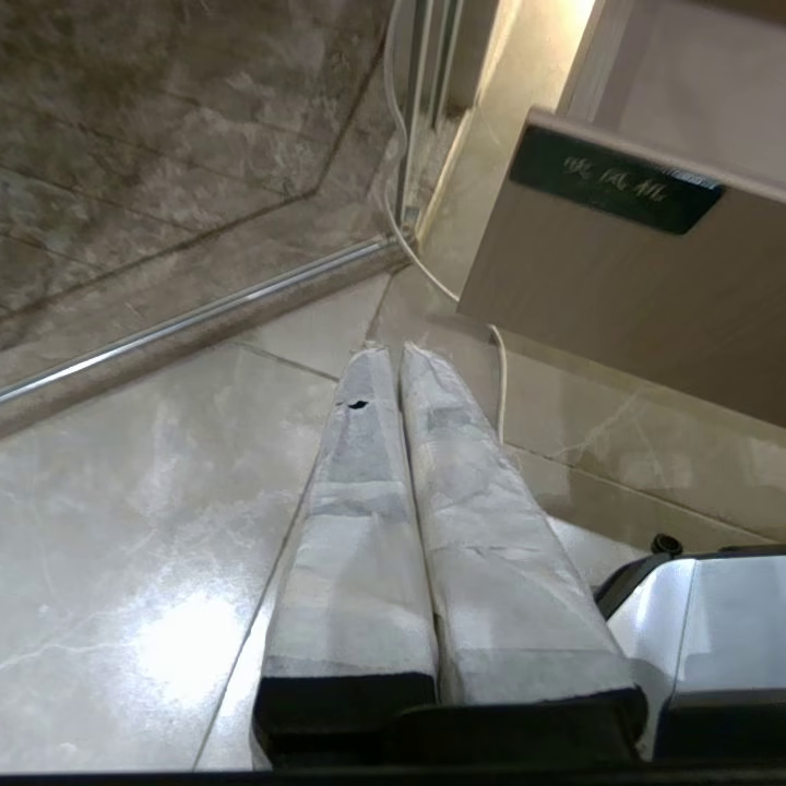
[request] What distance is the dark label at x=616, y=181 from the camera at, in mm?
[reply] The camera is 348 mm from the dark label at x=616, y=181.
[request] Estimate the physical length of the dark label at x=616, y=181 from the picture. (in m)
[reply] I'd put the dark label at x=616, y=181 at 0.098 m.
